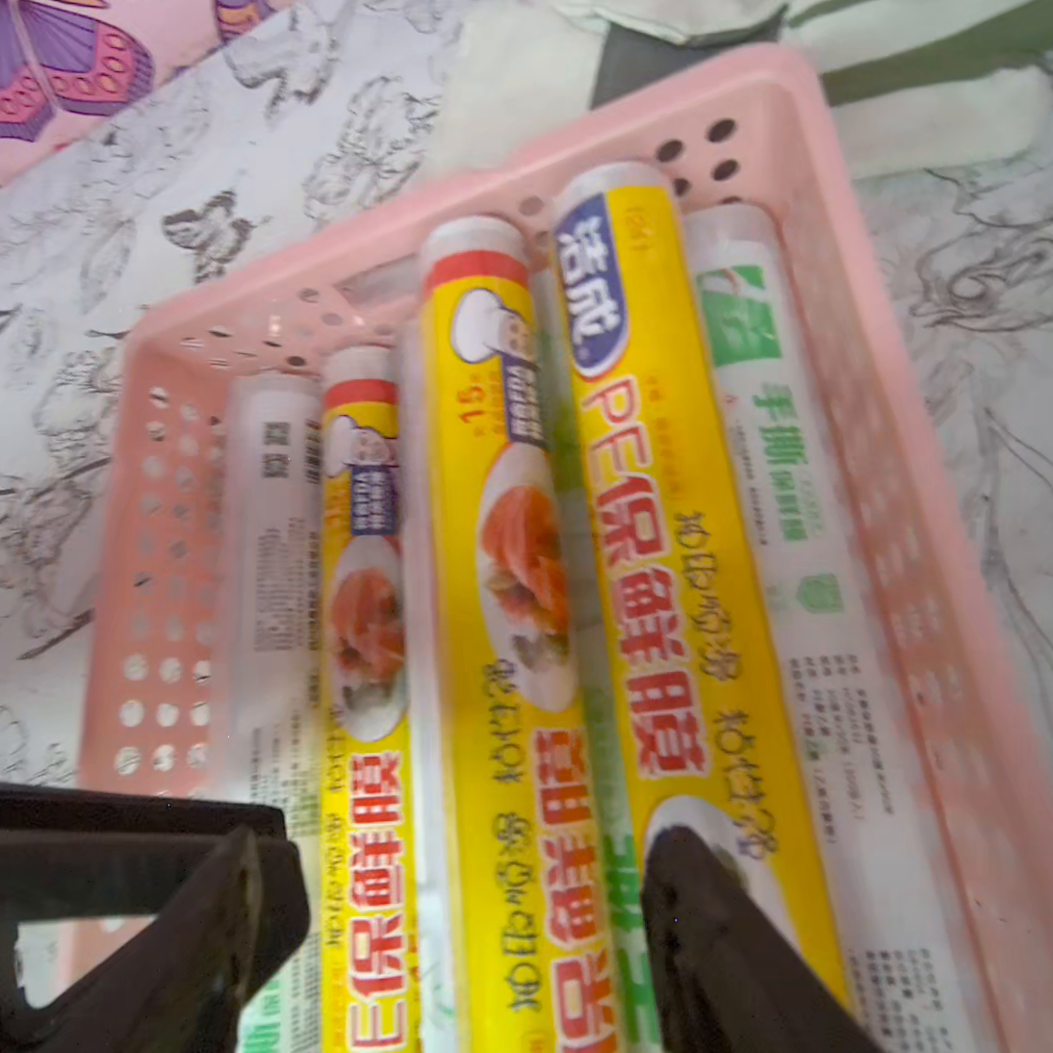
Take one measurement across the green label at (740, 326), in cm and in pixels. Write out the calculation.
Real size ≈ 2.9 cm
Edge pixels: (729, 269), (748, 360)
Size in the image = √((748 - 729)² + (360 - 269)²) = 93 px
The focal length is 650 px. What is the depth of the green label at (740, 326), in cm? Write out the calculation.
Distance = focal length × real size / size in the image = 650 × 2.9 / 93 = 20.3 cm
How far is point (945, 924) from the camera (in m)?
0.142
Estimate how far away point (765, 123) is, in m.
0.188
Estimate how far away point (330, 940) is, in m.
0.208
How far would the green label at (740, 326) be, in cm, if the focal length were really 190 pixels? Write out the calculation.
Distance = focal length × real size / size in the image = 190 × 2.9 / 93 = 5.9 cm
